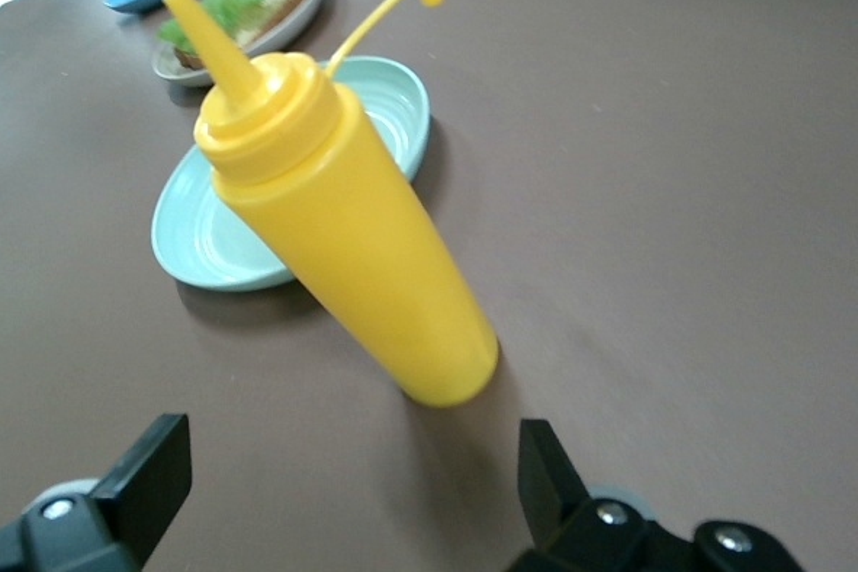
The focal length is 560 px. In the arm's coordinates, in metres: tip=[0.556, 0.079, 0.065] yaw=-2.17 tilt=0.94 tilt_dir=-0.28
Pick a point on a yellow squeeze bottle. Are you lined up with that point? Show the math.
Yellow squeeze bottle: pixel (304, 166)
Where the gripper would land if lowered vertically: (440, 499)
Gap right in the image ≈ 0.016 m (measured parallel to the ground, though from here the point appears left of the landing spot)
Gap up in the image ≈ 0.037 m
Image right, in the arm's axes = (cos(yaw), sin(yaw)) = (cos(-2.17), sin(-2.17)) = (-0.564, -0.826)
Image up, in the arm's axes = (-sin(yaw), cos(yaw)) = (0.826, -0.564)
Move = gap right × image right + gap up × image up = 0.016 × (-0.564, -0.826) + 0.037 × (0.826, -0.564) = (0.022, -0.034) m
Goal = tip + move = (0.556, 0.079) + (0.022, -0.034) = (0.578, 0.045) m
Length of the move = √(0.022² + (-0.034)²) = 0.040 m
Lined up (within 0.02 m)? 0.040 ≥ 0.02, so no
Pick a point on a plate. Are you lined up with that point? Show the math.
Plate: pixel (205, 246)
Where the gripper would land if lowered vertically: (440, 499)
Gap right in the image ≈ -0.144 m
Gap up in the image ≈ 0.170 m
Image right, in the arm's axes = (cos(yaw), sin(yaw)) = (cos(-2.17), sin(-2.17)) = (-0.564, -0.826)
Image up, in the arm's axes = (-sin(yaw), cos(yaw)) = (0.826, -0.564)
Move = gap right × image right + gap up × image up = -0.144 × (-0.564, -0.826) + 0.170 × (0.826, -0.564) = (0.222, 0.023) m
Goal = tip + move = (0.556, 0.079) + (0.222, 0.023) = (0.778, 0.102) m
Length of the move = √(0.222² + 0.023²) = 0.223 m
Lined up (within 0.02 m)? 0.223 ≥ 0.02, so no
